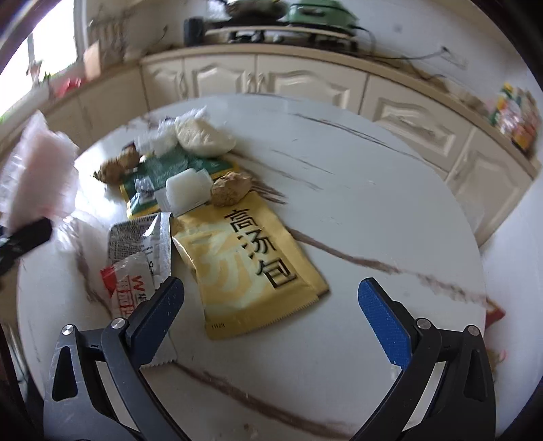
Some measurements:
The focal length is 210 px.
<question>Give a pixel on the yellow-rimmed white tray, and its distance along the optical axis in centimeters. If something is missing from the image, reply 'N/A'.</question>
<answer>N/A</answer>
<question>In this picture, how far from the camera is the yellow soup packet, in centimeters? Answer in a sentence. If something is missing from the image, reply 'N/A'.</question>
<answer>That's 13.5 cm.</answer>
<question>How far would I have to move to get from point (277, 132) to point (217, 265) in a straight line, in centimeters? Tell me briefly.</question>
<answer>20.0 cm</answer>
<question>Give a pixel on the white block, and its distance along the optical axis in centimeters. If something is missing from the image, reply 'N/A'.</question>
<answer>(185, 191), 16.1 cm</answer>
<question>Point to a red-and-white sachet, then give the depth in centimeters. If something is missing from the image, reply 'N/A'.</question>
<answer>(132, 274), 11.8 cm</answer>
